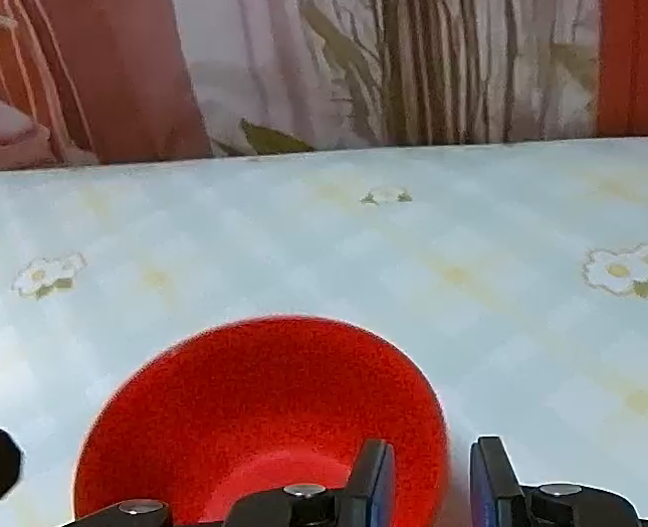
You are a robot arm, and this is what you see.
Q: Which is closest to the camera between the red bowl @ (253, 431) and the surface at (223, 134)?
A: The red bowl @ (253, 431).
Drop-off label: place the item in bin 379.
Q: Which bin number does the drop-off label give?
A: The label gives bin 379.
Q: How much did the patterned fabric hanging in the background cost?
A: I can't tell what the fabric cost from a photo.
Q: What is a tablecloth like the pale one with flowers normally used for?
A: It is normally used to cover and protect a table.
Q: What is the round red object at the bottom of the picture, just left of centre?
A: A red bowl
Q: Which one is less deep in the scene, the surface at (358, 97) or the surface at (190, 333)?
A: The surface at (190, 333).
Q: Camera distance of the surface at (555, 252)?
A: Around 35.2 centimetres.
